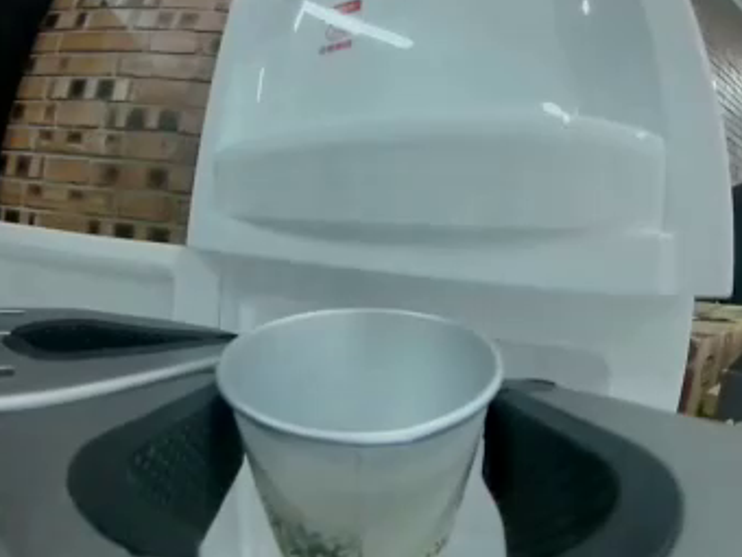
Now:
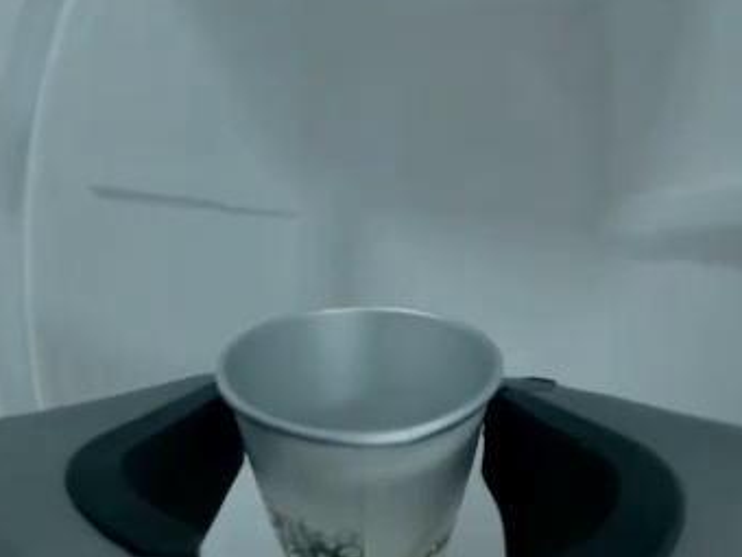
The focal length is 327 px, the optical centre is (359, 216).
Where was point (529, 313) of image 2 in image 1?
hidden
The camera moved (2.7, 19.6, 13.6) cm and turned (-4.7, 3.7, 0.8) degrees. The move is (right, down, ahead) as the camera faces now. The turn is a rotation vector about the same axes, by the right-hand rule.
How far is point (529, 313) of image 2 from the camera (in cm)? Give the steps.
Match in image 1: hidden, so can't triangulate
Depth: about 30.2 cm
